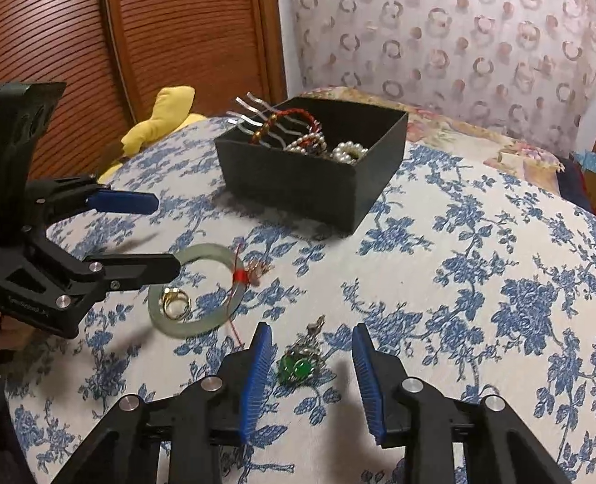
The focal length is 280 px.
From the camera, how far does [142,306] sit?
0.174 m

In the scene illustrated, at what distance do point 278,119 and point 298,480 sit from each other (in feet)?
0.935

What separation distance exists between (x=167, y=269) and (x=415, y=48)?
6.830 ft

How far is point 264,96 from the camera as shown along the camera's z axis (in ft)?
4.205

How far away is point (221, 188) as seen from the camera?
0.873 ft

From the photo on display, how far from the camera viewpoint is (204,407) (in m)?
0.062

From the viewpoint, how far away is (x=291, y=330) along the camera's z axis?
0.493 ft

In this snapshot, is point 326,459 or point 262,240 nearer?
point 326,459

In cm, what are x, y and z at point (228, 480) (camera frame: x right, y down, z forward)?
(-3.5, 11.1, 9.3)

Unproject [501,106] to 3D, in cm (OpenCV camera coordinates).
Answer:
(135.8, -96.3, 136.2)

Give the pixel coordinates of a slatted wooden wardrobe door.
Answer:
(86, 47)

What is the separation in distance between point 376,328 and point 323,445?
2.74 inches

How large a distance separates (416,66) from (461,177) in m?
1.873

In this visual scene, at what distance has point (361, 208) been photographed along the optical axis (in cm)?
19.7

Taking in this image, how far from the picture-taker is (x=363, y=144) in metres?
0.271

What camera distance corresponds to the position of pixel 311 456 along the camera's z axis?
100mm

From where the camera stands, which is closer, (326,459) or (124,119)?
(326,459)

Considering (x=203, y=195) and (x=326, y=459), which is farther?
(x=203, y=195)
